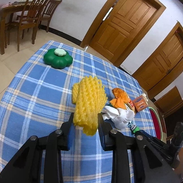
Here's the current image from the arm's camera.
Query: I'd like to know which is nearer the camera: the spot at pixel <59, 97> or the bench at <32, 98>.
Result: bench at <32, 98>
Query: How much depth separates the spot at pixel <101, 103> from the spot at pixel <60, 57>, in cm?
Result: 9.5
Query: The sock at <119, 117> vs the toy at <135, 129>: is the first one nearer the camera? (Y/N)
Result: Y
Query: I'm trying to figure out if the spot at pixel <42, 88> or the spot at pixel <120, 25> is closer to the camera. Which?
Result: spot at pixel <42, 88>
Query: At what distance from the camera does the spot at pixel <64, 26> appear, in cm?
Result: 149.9
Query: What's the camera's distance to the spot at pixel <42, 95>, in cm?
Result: 16.9
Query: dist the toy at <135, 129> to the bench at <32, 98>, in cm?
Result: 28.9
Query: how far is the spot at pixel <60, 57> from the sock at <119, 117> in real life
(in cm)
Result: 22.8
